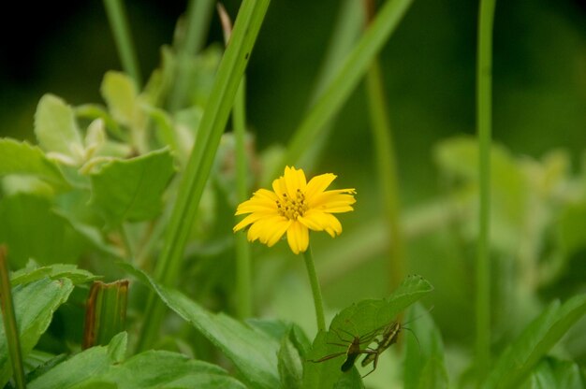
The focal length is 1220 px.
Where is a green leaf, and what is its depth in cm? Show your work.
Pixel: (52, 274)
Edges: (10, 275), (100, 276)
Span in pixels = sqrt((100 - 10)^2 + (276 - 275)^2) = 90 px
Actual span ≈ 1.8 cm
Depth = focal length * actual span / span in pixels = 1220 * 1.8 / 90 = 24.4 cm
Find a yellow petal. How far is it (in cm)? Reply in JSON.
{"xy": [252, 219], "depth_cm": 24.9}
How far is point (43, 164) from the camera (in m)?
0.289
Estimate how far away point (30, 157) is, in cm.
28.4
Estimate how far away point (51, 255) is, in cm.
30.0
